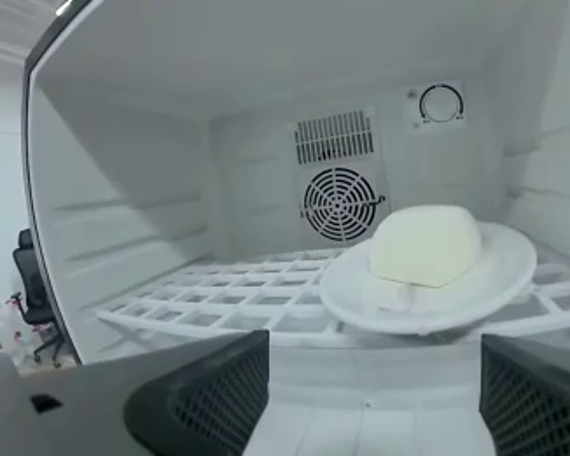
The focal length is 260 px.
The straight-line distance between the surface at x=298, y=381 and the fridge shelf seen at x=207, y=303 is 25.0 centimeters.
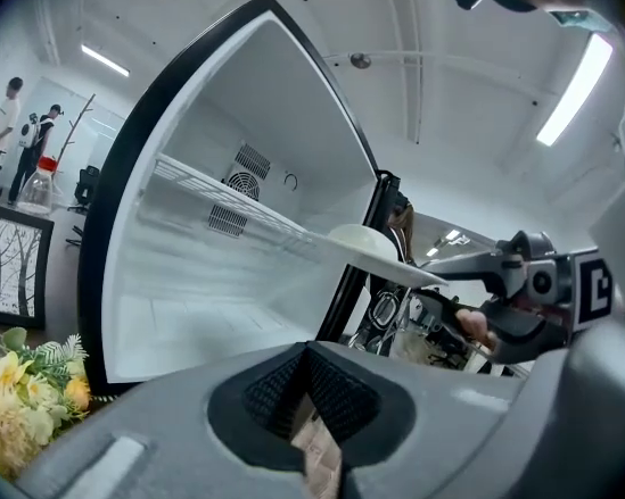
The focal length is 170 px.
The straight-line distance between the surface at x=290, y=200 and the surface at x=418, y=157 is 294.9 centimeters.
